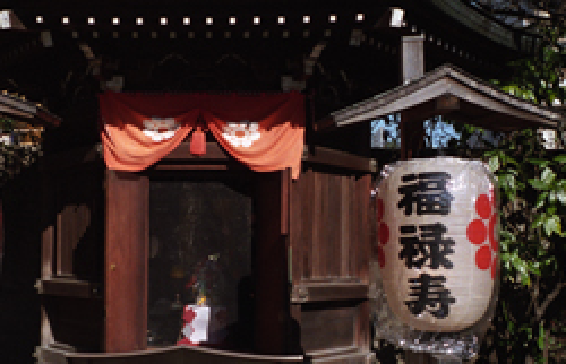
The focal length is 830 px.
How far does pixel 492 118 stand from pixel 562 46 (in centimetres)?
560

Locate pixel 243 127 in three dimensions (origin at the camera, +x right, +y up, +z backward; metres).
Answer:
(-0.36, 0.47, -7.28)

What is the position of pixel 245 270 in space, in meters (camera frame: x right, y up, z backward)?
(-0.38, -0.87, -8.23)

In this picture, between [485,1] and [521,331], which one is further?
[485,1]

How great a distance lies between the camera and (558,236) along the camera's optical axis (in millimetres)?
9547

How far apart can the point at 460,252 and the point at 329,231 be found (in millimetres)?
3082

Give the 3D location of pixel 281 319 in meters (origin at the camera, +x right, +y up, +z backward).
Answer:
(-0.02, -1.23, -7.46)

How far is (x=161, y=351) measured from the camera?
469 cm

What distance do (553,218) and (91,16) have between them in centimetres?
518

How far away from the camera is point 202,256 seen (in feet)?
27.6

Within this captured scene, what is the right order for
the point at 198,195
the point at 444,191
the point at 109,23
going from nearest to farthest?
1. the point at 444,191
2. the point at 109,23
3. the point at 198,195

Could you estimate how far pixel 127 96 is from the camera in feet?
23.7

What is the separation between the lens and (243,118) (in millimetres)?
7293

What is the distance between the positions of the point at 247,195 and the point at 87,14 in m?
2.41

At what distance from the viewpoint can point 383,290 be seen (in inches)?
210

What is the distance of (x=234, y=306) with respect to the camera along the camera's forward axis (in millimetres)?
8517

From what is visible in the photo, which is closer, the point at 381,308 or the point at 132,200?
the point at 381,308

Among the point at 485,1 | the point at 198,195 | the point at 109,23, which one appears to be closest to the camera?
the point at 109,23

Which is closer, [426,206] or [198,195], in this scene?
[426,206]

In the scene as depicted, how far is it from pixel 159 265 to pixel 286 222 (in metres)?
1.71

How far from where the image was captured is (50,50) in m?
7.97

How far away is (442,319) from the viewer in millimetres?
5117

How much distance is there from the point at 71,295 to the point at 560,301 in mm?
5960
